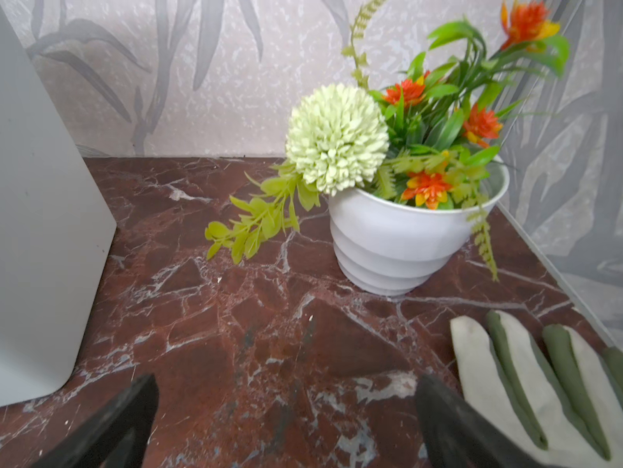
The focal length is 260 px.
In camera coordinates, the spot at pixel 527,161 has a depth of 41 cm.
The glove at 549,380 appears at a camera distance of 21 cm.
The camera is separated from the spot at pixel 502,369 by 22 cm.
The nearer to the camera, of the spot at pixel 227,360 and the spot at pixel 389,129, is the spot at pixel 389,129.
